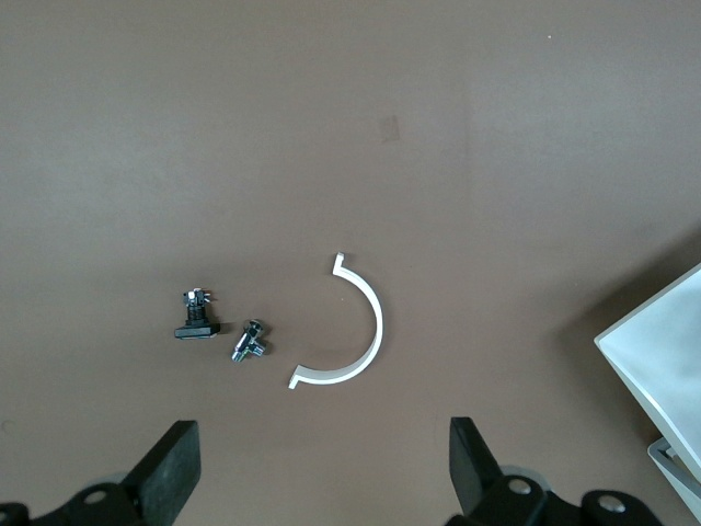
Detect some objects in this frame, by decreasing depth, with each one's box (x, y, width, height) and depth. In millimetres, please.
white curved plastic piece: [289, 252, 94, 137], 572 mm
small metal connector: [231, 320, 35, 43], 563 mm

